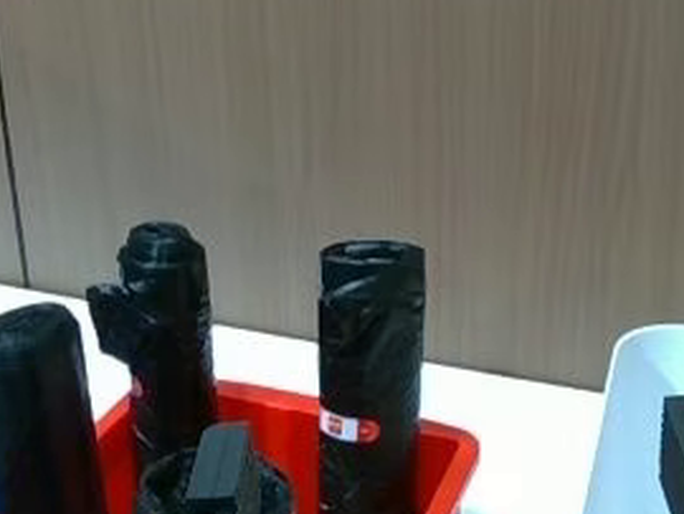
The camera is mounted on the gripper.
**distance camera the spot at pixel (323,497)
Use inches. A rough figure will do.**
18 inches, roughly.

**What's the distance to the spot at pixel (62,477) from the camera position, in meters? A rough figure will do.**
Roughly 0.39 meters from the viewpoint.

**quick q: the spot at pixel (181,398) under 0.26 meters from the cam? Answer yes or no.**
no

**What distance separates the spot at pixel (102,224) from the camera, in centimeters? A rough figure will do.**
73 centimeters from the camera.

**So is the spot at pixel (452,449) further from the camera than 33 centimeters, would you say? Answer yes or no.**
yes

